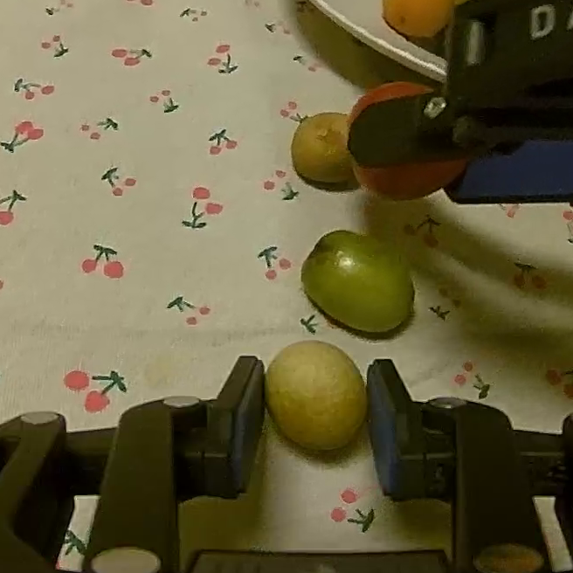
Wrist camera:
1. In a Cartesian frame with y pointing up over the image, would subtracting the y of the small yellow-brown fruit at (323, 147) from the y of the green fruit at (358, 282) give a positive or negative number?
negative
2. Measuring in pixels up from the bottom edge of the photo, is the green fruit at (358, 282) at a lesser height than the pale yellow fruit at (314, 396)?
no
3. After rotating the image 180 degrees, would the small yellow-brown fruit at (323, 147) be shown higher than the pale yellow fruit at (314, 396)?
no
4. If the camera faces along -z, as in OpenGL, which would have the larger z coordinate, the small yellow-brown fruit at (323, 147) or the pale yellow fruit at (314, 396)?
the pale yellow fruit
